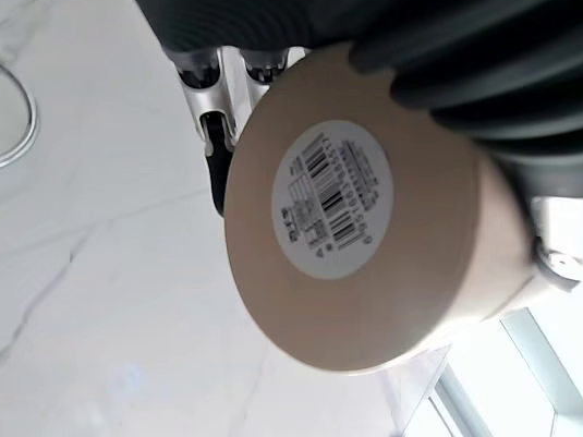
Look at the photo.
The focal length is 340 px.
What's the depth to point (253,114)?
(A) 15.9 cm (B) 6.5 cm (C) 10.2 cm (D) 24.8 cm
C
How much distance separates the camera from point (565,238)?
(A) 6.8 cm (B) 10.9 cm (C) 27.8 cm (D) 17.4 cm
A
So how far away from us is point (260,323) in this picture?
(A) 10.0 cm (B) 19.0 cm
A
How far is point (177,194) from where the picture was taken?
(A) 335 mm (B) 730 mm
B
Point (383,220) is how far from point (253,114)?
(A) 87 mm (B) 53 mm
B
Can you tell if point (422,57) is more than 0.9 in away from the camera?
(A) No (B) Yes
B
